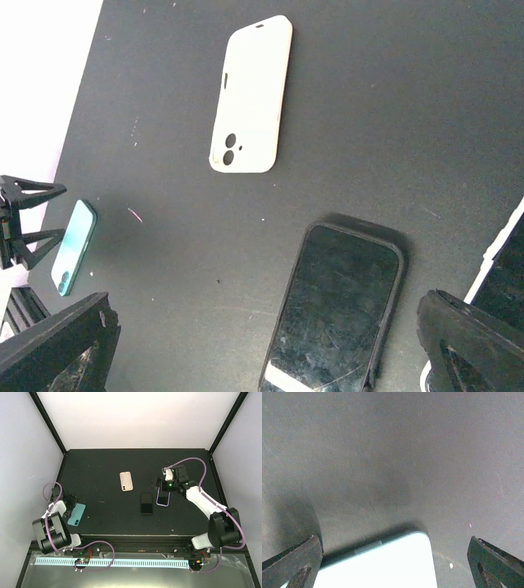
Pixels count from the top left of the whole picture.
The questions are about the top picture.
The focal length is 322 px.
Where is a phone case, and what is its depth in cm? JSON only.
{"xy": [393, 245], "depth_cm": 20.5}
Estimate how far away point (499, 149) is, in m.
0.187
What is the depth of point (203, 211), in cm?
33.8
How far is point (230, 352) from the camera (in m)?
0.285
